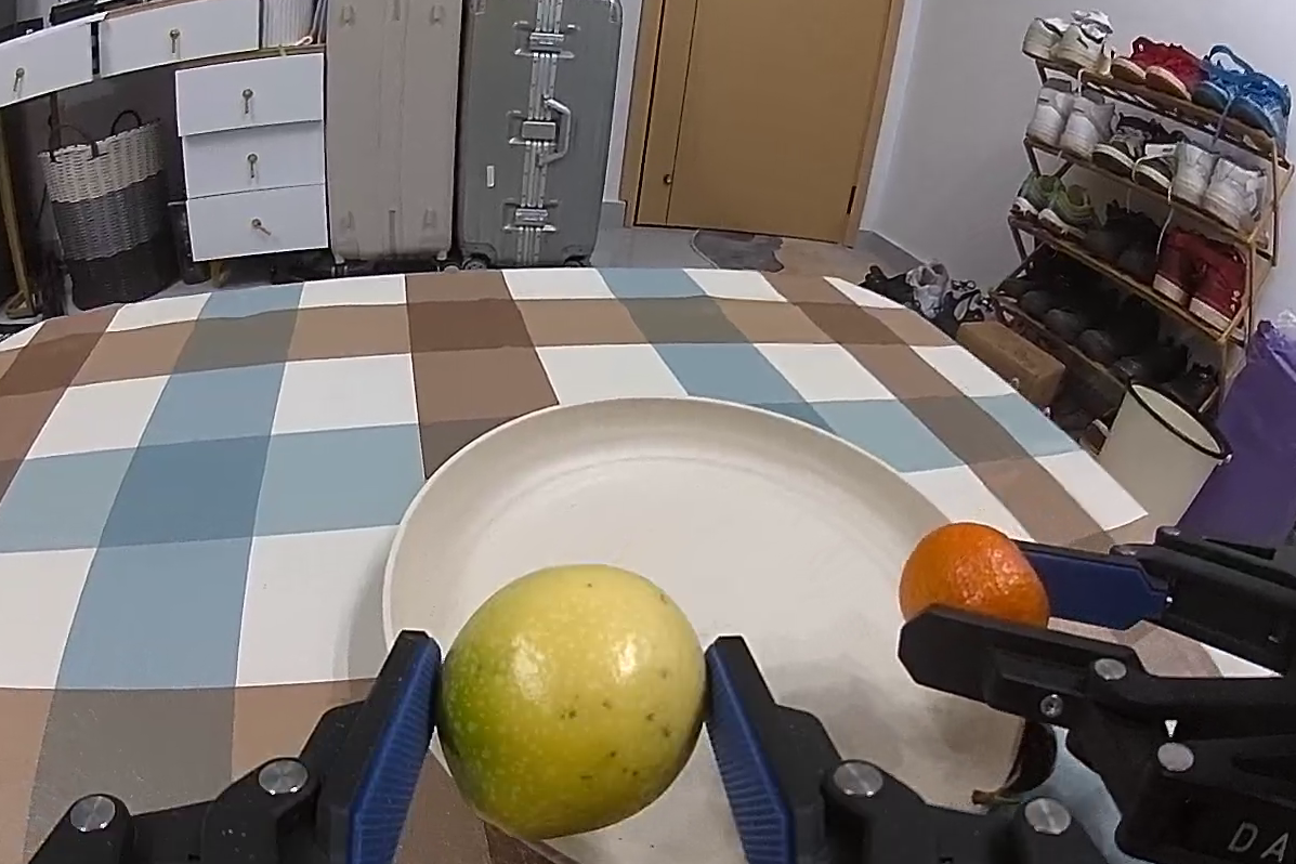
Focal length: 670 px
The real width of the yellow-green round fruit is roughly 48 mm.
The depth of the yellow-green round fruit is 104 mm.
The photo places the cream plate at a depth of 257 mm.
